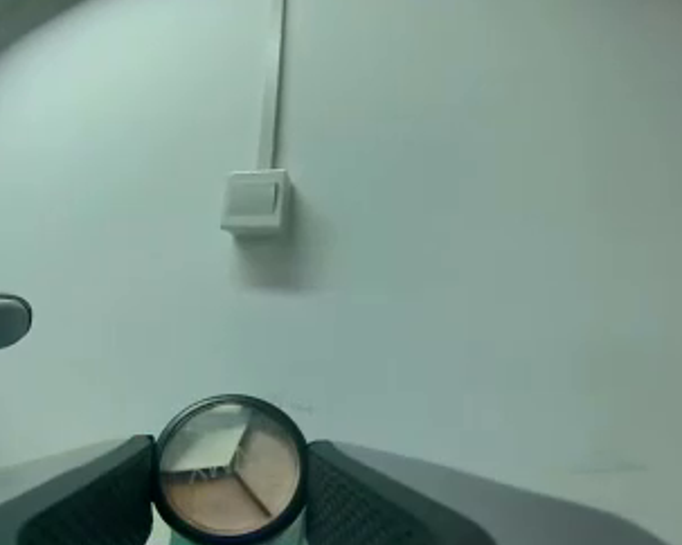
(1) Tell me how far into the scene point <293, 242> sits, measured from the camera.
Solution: I'd say 17.9 inches.
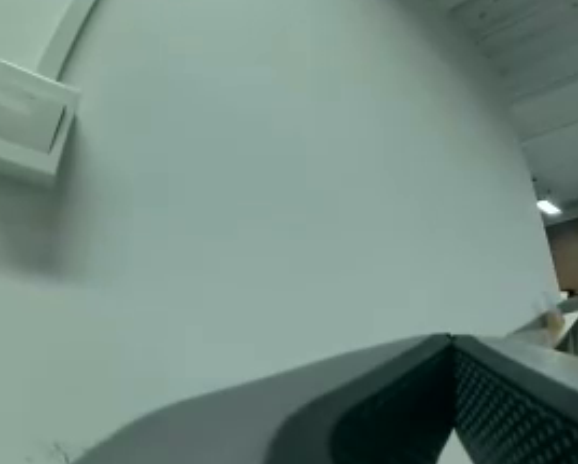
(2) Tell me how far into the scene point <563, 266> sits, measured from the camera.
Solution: I'd say 136.5 inches.
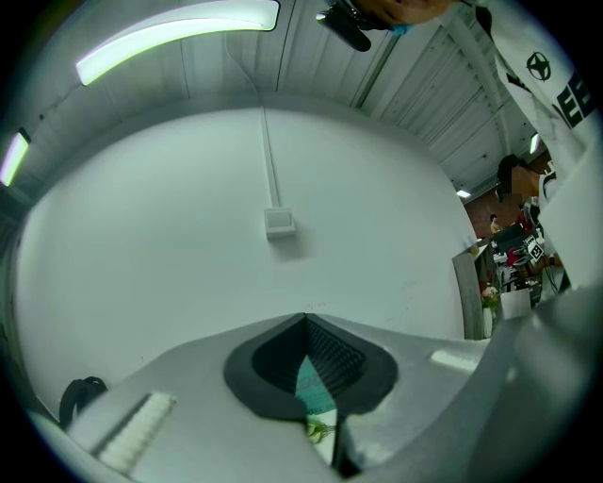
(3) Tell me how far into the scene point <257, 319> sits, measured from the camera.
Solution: I'd say 13.6 inches.
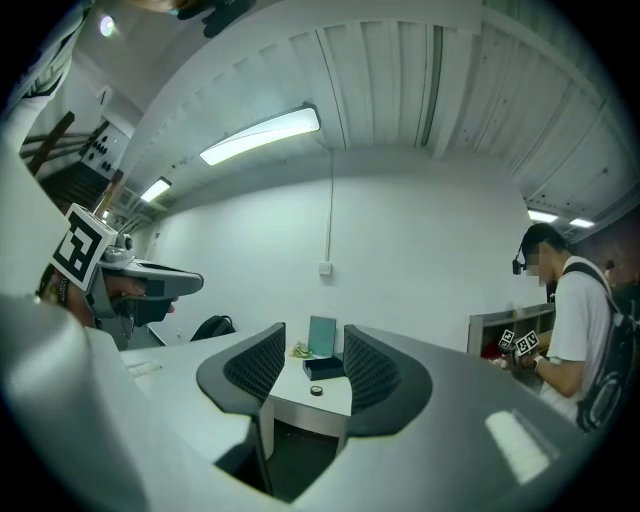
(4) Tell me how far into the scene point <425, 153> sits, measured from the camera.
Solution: I'd say 42.2 inches.
